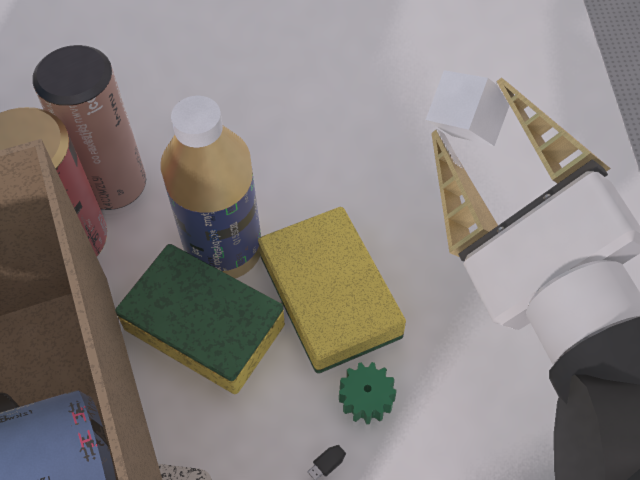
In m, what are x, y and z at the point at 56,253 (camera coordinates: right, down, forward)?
(-0.180, 0.009, 0.585)

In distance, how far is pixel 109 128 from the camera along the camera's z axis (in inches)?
23.49

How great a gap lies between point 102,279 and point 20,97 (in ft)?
0.746

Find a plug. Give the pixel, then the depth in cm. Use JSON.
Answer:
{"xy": [327, 462], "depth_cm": 56.3}

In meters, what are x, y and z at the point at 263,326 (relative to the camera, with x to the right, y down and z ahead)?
(-0.039, 0.059, 0.587)

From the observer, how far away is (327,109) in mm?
725

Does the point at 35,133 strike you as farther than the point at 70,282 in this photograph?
Yes

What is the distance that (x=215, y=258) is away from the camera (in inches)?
24.08

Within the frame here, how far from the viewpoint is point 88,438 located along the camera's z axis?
460 millimetres

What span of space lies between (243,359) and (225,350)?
14 mm

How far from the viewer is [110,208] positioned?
66.8 cm

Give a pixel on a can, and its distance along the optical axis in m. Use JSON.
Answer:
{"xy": [93, 121], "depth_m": 0.582}

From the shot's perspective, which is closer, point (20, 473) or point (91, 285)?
point (20, 473)

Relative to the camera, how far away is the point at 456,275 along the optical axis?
64.1 cm

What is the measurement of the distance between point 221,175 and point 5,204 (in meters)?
0.133

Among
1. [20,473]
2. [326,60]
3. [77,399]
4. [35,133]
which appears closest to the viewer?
[20,473]

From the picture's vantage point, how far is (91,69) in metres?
0.572

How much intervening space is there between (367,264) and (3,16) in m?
0.428

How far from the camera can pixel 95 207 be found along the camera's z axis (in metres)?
0.625
